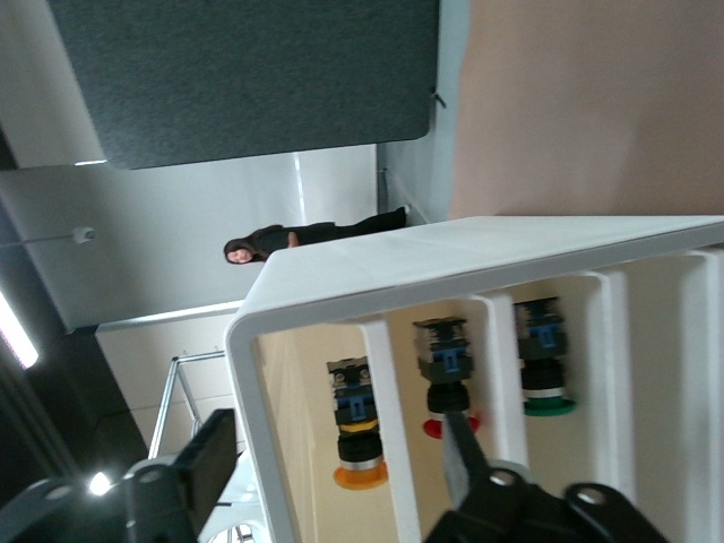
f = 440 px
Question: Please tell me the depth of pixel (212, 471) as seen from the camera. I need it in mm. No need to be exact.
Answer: I'd say 131 millimeters.

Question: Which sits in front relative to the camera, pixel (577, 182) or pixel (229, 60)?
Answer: Closer: pixel (577, 182)

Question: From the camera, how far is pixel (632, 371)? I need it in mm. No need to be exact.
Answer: About 273 millimeters from the camera.

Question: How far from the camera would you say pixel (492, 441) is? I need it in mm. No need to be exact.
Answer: I'd estimate 272 millimeters.

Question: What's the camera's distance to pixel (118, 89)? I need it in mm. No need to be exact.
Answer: It's about 2235 millimeters away.

